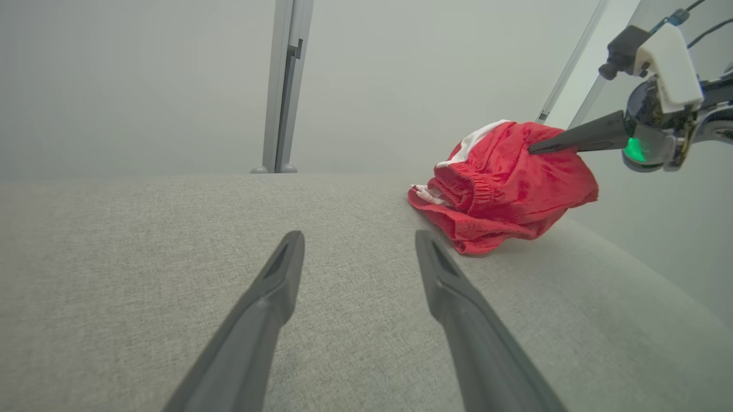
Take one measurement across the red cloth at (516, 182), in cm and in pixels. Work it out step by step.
Actual span: about 15.3 cm
Opposite edges: (443, 231), (568, 148)
Span in pixels = sqrt((568 - 443)^2 + (231 - 148)^2) = 150 px
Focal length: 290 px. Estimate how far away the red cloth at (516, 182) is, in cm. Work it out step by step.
Depth = focal length * actual span / span in pixels = 290 * 15.3 / 150 = 29.6 cm
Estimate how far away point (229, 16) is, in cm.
44.7
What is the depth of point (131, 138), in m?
0.461
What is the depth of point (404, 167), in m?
0.883
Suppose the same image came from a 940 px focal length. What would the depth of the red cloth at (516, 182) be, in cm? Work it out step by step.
Depth = focal length * actual span / span in pixels = 940 * 15.3 / 150 = 95.9 cm
